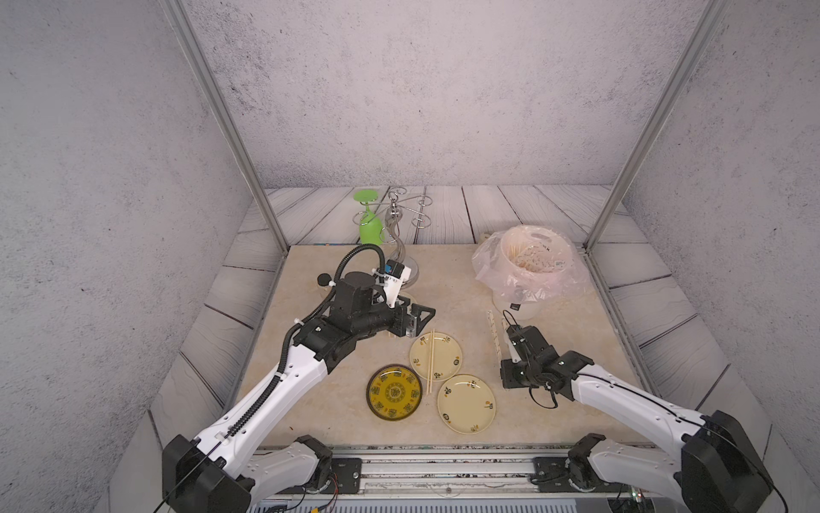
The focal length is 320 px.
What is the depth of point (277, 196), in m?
1.10
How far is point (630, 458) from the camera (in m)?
0.56
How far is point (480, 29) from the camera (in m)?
0.76
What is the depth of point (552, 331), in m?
1.00
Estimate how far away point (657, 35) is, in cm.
76.8
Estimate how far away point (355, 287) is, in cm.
54.7
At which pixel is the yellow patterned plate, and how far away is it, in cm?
(395, 392), 87.4 cm
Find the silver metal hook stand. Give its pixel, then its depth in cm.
(396, 199), 91.0 cm
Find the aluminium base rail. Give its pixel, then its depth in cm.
(388, 477), 75.7 cm
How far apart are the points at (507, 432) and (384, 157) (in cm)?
85.2
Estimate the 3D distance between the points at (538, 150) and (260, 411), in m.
0.97
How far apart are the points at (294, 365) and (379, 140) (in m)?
0.72
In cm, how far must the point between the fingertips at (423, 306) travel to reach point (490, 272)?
25.5
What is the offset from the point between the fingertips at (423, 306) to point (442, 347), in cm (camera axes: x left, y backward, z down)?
-6.0, -21.2, 14.4
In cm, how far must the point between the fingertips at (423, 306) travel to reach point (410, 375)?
26.9
